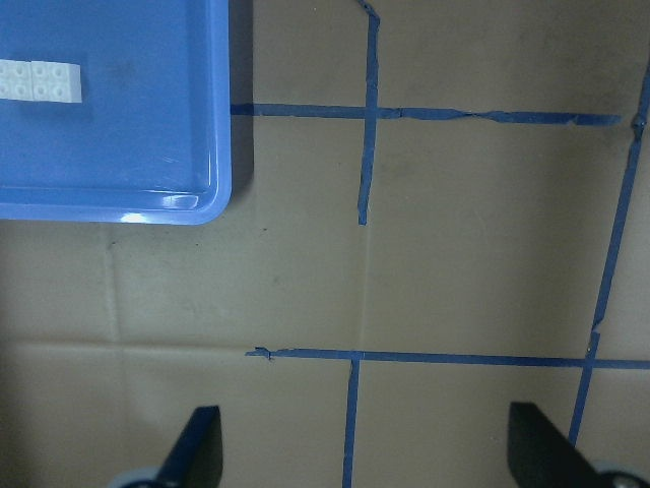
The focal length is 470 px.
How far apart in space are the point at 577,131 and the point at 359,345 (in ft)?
0.930

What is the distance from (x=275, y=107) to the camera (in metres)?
0.416

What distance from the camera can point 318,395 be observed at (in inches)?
19.59

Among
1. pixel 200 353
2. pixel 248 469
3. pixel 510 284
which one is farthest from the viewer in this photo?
pixel 248 469

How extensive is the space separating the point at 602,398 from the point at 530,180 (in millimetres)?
249

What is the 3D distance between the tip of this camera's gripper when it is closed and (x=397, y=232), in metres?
0.298

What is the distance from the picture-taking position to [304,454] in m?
0.519

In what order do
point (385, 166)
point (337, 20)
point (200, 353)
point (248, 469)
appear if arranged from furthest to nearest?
point (248, 469), point (200, 353), point (385, 166), point (337, 20)

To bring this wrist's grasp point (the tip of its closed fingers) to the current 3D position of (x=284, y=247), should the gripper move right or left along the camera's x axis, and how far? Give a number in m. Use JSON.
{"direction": "left", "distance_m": 0.052}

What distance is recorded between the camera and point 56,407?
1.674 ft

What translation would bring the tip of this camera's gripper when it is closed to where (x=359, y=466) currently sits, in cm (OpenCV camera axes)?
(2.3, 18.7, 36.1)

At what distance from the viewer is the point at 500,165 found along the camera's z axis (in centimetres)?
42.6

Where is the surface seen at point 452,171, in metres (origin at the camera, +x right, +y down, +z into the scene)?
(0.114, -0.066, 0.429)

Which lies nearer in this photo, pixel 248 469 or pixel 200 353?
pixel 200 353

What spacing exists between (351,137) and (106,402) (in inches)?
14.98

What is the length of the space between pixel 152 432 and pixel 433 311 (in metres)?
0.330

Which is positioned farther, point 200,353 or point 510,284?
point 200,353

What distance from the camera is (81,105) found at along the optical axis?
420 mm

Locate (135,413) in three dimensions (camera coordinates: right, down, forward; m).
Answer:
(-0.207, 0.183, 0.510)

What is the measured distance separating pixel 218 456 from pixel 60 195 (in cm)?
37.5

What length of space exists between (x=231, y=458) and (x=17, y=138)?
1.273 feet

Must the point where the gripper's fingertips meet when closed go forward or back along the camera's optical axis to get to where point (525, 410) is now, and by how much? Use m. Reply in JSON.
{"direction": "back", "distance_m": 0.021}

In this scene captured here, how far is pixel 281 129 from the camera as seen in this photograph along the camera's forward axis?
421 mm

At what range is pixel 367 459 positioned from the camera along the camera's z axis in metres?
0.519

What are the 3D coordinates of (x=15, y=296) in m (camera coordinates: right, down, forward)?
(-0.314, 0.053, 0.474)

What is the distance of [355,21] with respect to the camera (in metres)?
0.395

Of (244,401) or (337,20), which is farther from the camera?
(244,401)
